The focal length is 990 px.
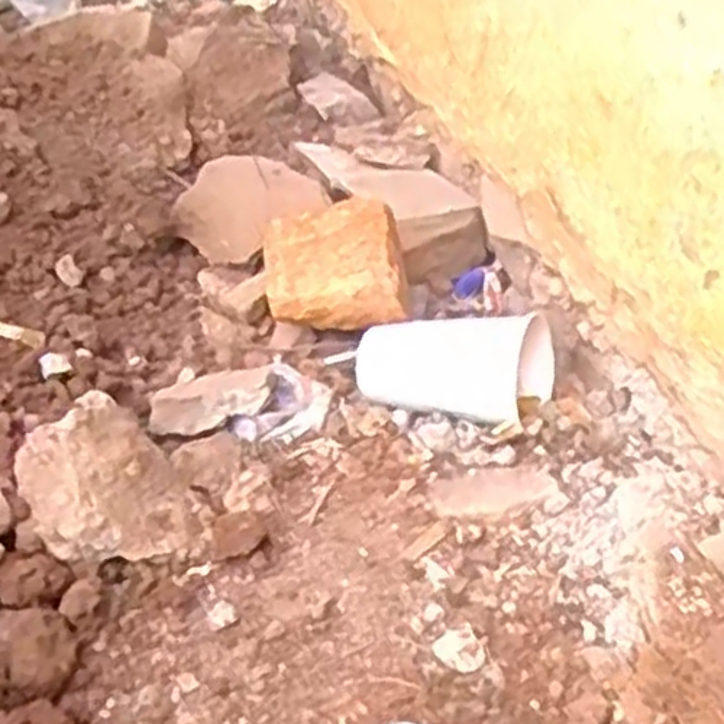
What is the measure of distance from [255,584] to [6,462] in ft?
0.620

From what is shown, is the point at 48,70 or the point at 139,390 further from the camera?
the point at 48,70

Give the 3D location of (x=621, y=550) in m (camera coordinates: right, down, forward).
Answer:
(0.159, 0.115, 0.600)

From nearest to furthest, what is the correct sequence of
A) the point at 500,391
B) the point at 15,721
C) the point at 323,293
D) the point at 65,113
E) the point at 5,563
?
1. the point at 15,721
2. the point at 5,563
3. the point at 500,391
4. the point at 323,293
5. the point at 65,113

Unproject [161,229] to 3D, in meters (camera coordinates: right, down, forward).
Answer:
(-0.175, -0.115, 0.864)

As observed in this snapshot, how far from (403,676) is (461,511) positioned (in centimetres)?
12.5

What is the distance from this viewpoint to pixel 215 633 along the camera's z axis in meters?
0.605

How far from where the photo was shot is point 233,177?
908 millimetres

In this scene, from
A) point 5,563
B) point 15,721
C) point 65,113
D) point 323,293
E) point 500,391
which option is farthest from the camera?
point 65,113

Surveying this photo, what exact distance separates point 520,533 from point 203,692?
0.217 m

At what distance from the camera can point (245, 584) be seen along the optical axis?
63.3cm

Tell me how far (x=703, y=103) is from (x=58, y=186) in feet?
1.820

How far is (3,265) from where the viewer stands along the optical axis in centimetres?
76.9

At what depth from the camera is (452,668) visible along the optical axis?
564 mm

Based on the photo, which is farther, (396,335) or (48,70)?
(48,70)

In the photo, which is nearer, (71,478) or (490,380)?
(71,478)

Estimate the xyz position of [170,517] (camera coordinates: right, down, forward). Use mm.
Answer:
(-127, 103, 653)

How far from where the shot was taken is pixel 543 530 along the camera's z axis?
625 mm

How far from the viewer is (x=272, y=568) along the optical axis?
2.097 ft

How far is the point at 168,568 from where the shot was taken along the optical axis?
2.105ft

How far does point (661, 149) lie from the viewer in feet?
1.958

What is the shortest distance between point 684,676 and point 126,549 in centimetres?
34.5

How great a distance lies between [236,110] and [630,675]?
710 mm
